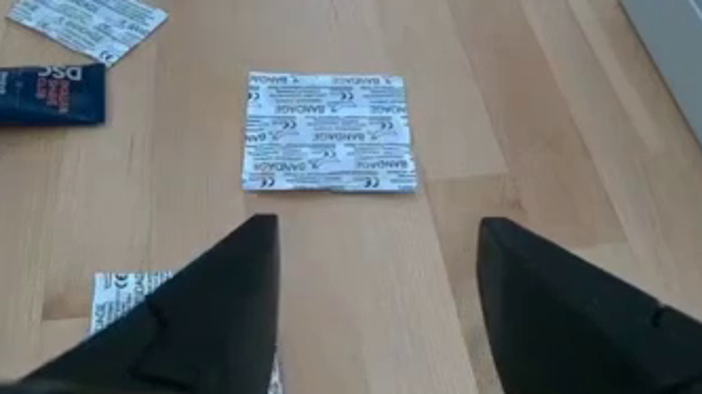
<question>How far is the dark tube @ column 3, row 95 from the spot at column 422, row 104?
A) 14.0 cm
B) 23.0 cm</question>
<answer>B) 23.0 cm</answer>
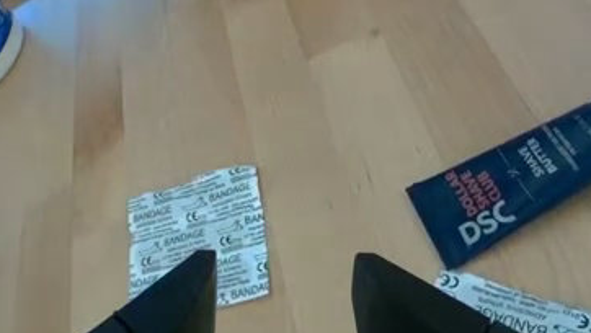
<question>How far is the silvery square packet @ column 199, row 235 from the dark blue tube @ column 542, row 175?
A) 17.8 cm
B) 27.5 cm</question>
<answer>A) 17.8 cm</answer>
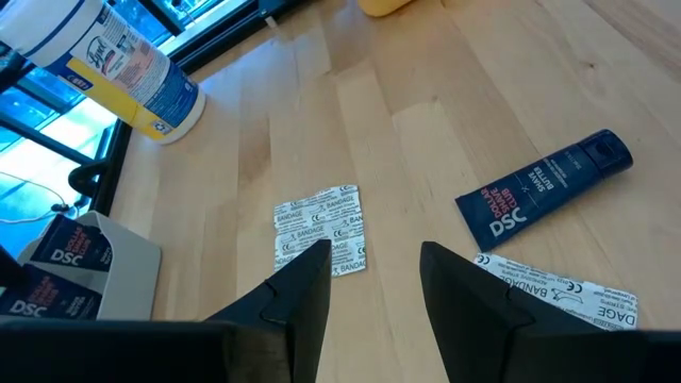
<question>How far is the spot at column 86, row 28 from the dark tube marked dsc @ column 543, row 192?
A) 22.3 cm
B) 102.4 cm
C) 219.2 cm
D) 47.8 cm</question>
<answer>D) 47.8 cm</answer>
